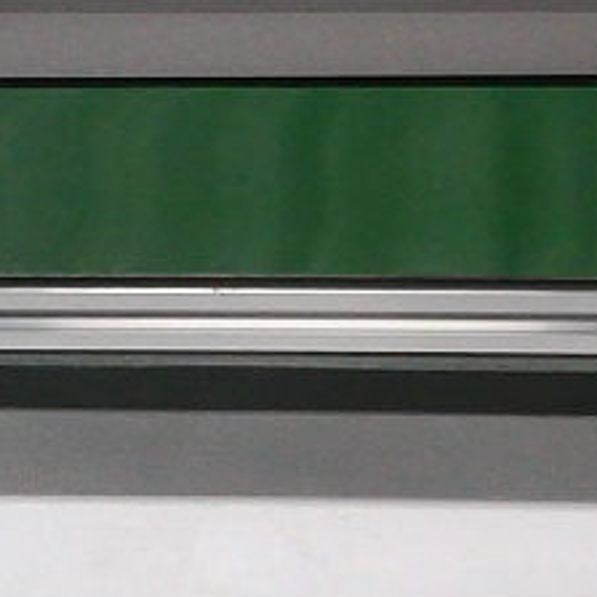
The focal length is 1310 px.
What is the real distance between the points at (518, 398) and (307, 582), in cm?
10.5
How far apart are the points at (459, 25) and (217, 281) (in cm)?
35.2
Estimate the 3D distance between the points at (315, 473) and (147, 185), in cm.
10.8
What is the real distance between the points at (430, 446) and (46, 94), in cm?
20.0
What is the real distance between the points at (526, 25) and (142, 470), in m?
0.366
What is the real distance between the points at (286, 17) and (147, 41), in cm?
7.5
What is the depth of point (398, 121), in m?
0.461
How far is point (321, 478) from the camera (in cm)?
38.9
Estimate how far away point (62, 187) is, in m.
0.411
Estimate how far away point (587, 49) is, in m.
0.686
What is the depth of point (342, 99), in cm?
47.9
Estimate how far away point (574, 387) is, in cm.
42.9
